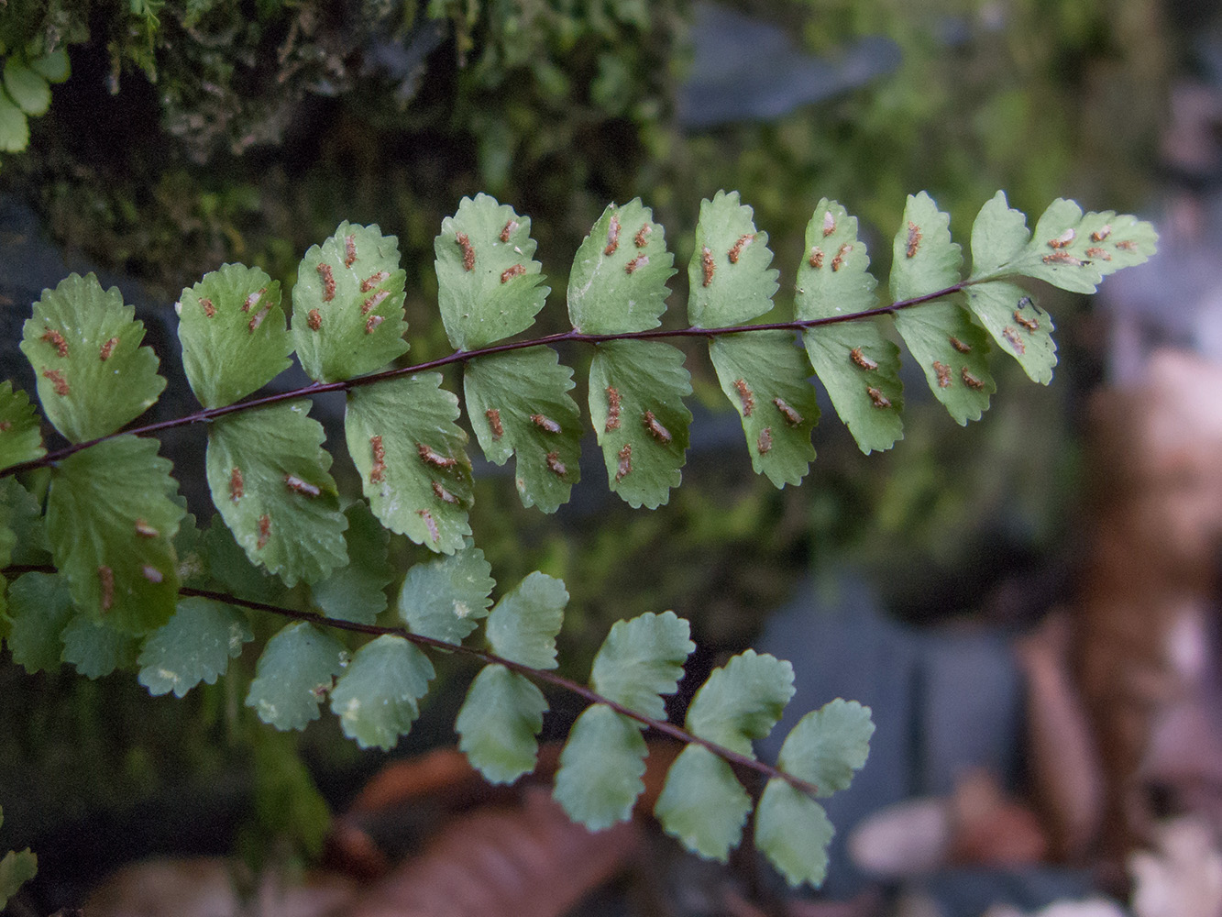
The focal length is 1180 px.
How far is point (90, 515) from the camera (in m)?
0.065
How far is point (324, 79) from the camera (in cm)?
8.5
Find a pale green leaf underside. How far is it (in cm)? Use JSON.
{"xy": [117, 534], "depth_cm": 6.5}
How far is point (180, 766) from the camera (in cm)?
9.4
